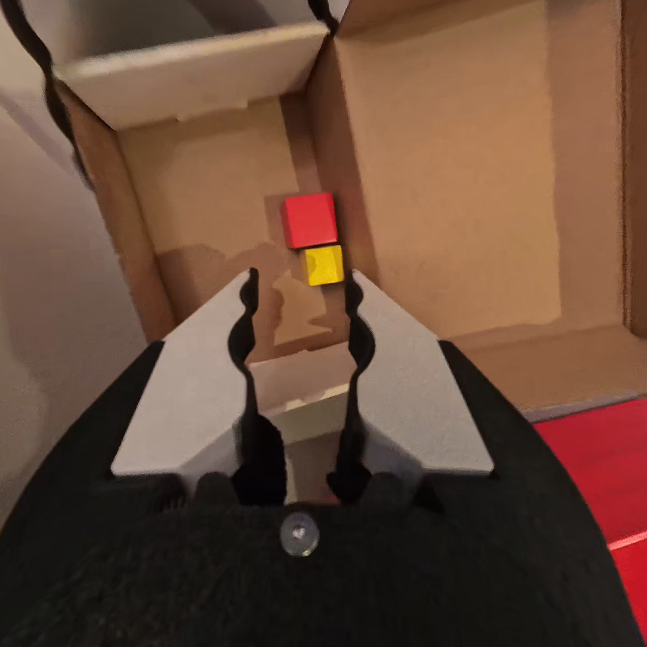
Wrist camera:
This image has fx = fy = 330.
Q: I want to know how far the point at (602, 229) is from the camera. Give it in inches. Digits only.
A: 5.7
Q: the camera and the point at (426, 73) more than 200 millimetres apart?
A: No
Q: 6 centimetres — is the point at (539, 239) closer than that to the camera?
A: No
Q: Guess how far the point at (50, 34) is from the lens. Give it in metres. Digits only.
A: 0.140
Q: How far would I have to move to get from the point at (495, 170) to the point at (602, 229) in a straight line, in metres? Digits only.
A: 0.052
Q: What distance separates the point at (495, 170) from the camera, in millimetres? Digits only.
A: 139
